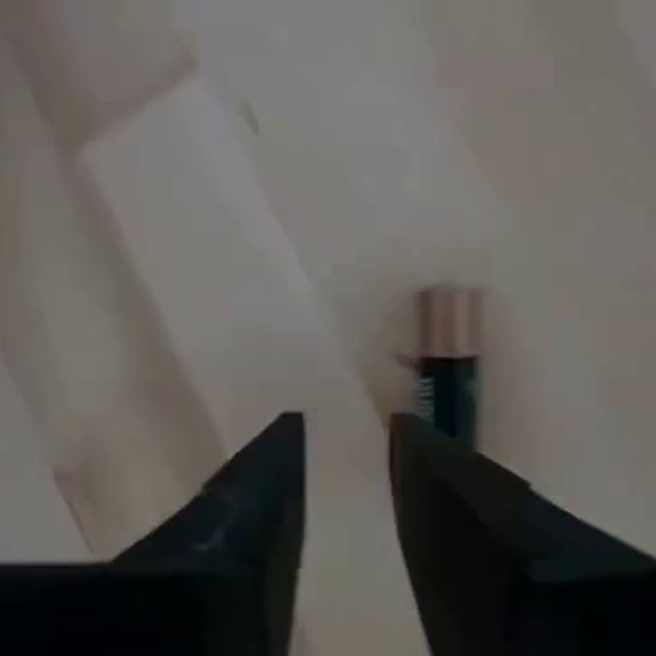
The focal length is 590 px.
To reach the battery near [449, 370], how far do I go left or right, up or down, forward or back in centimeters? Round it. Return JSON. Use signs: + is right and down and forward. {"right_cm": 2, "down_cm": 0, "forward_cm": 3}
